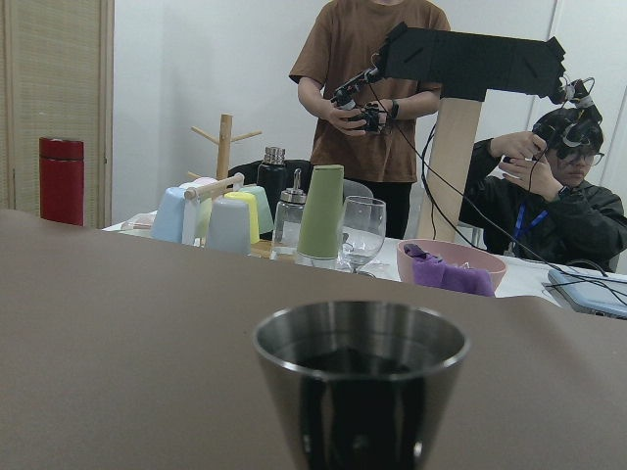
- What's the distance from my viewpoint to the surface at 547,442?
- About 12.9 inches from the camera.
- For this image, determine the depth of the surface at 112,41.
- Roughly 72.0 inches from the viewpoint.
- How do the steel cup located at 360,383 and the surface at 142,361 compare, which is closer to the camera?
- The steel cup located at 360,383 is closer to the camera.
